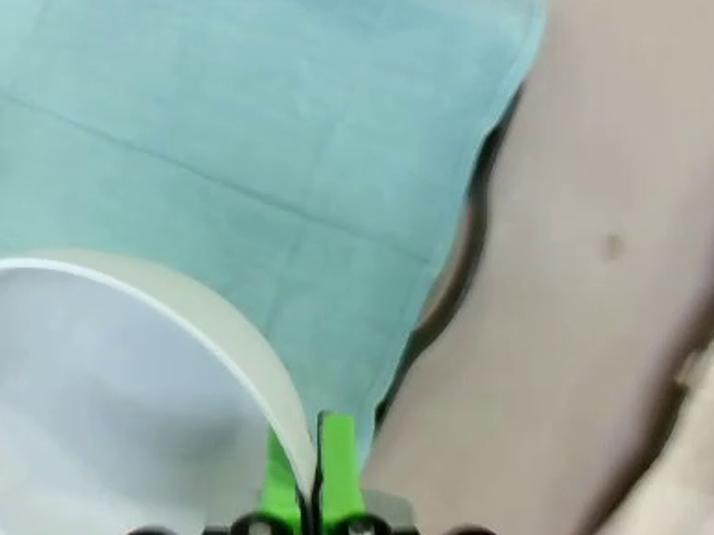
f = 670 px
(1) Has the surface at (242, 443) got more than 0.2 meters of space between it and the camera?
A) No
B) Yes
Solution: A
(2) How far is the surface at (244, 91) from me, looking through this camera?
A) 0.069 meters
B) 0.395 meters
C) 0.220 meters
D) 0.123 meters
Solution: B
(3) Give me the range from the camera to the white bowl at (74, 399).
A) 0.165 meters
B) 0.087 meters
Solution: A
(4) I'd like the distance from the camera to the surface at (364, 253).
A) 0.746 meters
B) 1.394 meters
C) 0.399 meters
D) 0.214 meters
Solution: C
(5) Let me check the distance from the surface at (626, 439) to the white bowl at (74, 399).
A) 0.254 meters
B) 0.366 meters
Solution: B
